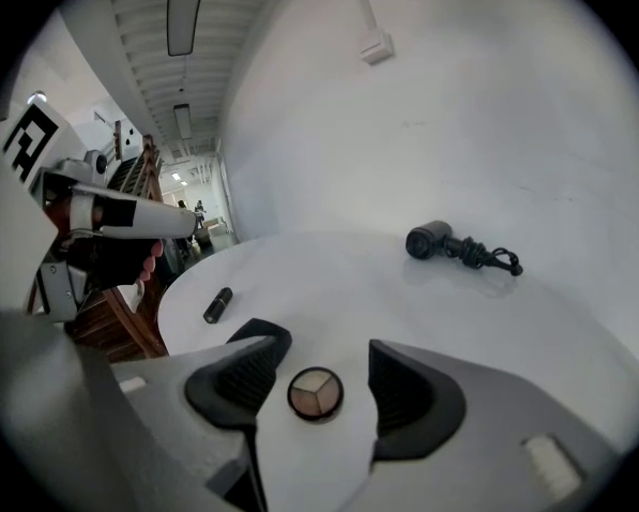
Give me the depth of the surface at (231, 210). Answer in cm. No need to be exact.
297
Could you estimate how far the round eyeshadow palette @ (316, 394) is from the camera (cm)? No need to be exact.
11
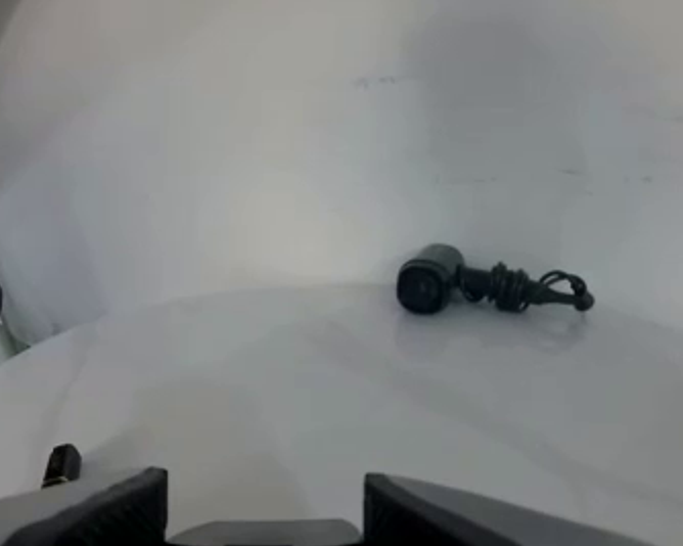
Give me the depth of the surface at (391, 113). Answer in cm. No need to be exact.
45
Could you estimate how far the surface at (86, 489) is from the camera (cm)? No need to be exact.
6
